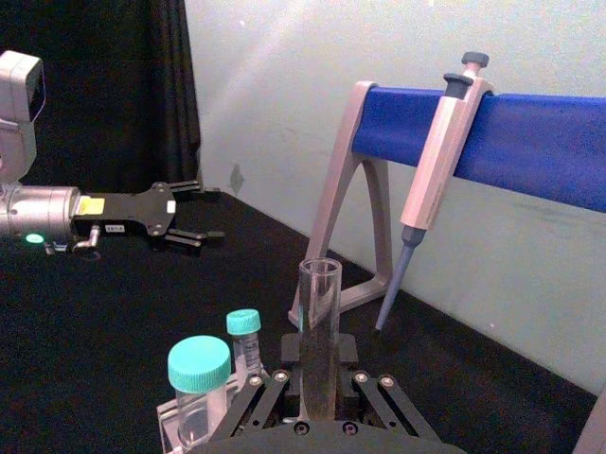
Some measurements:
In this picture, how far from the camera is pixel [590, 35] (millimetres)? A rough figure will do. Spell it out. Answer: Three hundred ten millimetres.
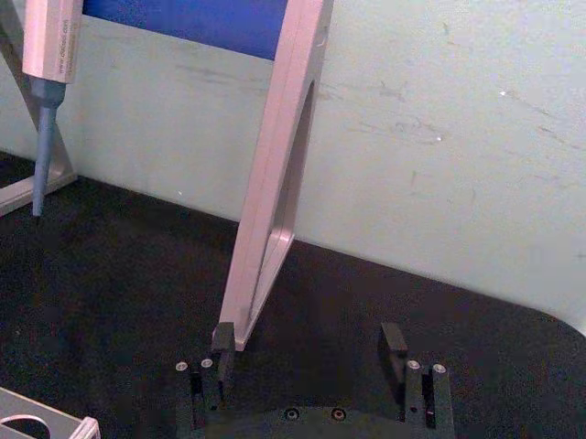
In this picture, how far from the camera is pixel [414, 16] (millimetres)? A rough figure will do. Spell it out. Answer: Three hundred three millimetres.
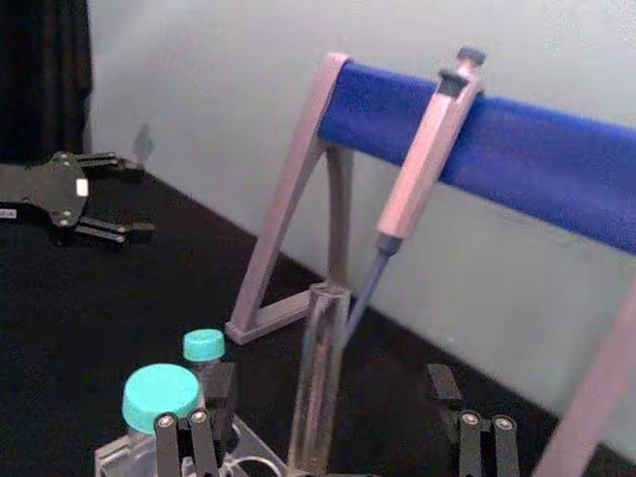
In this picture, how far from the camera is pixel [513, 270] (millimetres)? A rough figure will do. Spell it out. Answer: Four hundred fifty-two millimetres.
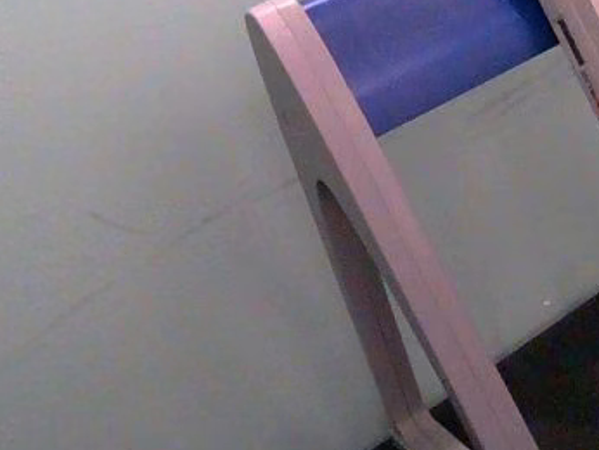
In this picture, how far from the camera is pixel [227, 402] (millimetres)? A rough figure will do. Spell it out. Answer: Four hundred eighty-four millimetres.
